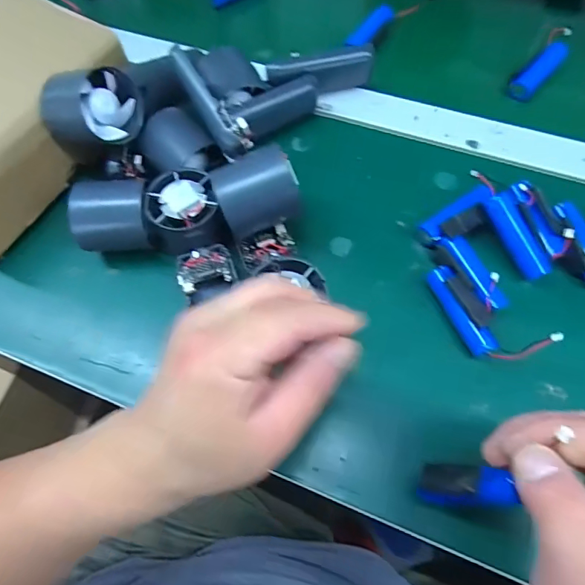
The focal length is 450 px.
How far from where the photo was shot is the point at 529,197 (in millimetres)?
340

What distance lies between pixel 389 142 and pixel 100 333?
295 millimetres

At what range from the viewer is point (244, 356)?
0.184m

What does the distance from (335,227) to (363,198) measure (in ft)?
0.124

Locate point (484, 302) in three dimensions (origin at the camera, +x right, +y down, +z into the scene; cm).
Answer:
(13.3, 0.7, 31.6)

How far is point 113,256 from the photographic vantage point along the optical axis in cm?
36.4

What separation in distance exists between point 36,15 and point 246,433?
15.67 inches

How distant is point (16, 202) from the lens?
1.138ft

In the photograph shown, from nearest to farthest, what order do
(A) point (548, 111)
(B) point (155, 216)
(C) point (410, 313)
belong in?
1. (B) point (155, 216)
2. (C) point (410, 313)
3. (A) point (548, 111)

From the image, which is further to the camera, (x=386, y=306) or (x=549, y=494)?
(x=386, y=306)

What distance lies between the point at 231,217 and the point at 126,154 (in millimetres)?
118

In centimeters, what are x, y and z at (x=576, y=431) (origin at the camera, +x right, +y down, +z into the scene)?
(11.3, 5.5, 18.4)

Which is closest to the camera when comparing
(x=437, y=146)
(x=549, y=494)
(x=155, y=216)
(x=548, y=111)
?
(x=549, y=494)

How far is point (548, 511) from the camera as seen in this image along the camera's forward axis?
0.176 m

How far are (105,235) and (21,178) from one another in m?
0.085

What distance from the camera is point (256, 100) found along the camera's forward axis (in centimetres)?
37.1

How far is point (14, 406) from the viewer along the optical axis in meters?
0.441

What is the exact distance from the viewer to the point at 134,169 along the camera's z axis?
1.187 feet

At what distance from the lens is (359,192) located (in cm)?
38.1

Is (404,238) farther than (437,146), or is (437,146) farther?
(437,146)

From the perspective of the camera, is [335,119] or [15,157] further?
[335,119]

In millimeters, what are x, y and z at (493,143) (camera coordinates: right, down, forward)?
(174, -129, 391)

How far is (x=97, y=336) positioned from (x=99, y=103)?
17.3 centimetres
